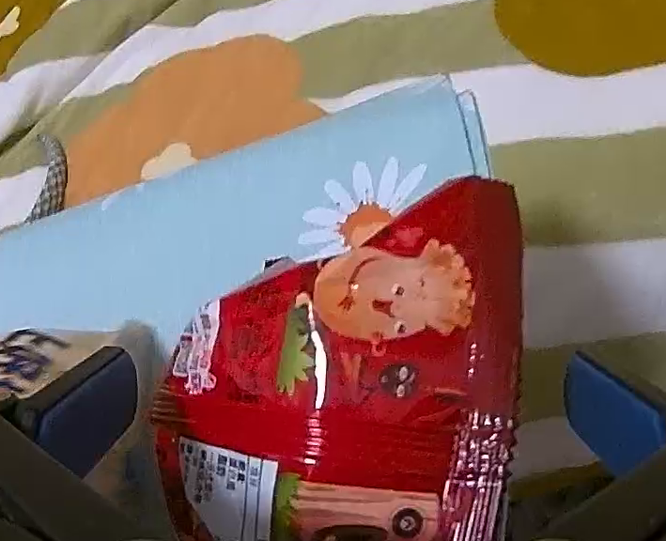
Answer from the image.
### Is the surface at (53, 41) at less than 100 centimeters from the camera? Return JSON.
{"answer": true}

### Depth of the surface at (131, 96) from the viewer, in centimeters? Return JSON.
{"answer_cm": 59.6}

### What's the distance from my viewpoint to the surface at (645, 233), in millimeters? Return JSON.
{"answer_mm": 402}

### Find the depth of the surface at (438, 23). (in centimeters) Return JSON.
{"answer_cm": 48.5}

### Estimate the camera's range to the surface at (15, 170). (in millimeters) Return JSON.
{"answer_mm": 618}

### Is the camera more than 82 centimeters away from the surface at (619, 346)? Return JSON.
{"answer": false}

